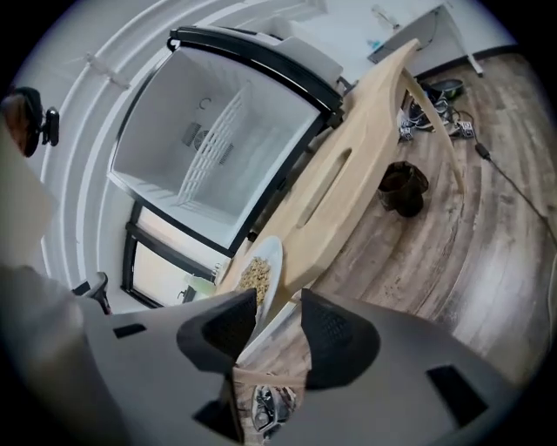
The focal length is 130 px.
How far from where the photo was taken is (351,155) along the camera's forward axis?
4.98 inches

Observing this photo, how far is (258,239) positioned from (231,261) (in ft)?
0.776

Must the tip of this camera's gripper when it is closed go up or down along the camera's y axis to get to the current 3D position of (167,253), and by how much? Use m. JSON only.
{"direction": "down", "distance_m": 0.203}

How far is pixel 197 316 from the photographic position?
0.056m

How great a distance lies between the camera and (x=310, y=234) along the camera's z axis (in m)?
0.122

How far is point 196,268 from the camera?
1.079m

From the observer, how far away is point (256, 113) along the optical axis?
354 millimetres

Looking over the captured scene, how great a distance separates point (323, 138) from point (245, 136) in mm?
273

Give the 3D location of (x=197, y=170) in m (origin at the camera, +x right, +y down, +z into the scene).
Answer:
(-0.208, -0.143, 0.296)

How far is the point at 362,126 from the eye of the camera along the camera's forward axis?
0.438 feet

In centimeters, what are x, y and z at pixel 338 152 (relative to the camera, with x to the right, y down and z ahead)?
(8.5, -10.2, 15.9)

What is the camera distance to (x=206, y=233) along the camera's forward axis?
0.954 feet

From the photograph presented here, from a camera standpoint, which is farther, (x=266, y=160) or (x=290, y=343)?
(x=290, y=343)

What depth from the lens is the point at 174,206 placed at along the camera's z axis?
0.288m

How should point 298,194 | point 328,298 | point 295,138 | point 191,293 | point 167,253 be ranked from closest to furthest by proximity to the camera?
point 328,298, point 298,194, point 295,138, point 167,253, point 191,293

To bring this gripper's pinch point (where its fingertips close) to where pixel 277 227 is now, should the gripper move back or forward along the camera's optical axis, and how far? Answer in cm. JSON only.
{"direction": "forward", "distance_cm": 11.4}

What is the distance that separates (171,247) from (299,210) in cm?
140.0

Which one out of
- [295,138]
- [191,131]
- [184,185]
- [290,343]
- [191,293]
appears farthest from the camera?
[191,293]

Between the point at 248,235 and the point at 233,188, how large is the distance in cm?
22.3

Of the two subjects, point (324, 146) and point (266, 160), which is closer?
point (324, 146)

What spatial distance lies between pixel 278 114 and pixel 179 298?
1.846m

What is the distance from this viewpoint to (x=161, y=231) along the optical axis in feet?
3.362

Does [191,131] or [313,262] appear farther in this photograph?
[191,131]

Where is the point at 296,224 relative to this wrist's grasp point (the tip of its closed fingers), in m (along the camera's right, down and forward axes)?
(0.030, -0.054, 0.056)

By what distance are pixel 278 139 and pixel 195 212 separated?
1.171 feet

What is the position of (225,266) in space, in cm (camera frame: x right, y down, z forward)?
(-21.0, 16.4, 49.6)

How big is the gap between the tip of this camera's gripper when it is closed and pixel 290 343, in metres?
1.155
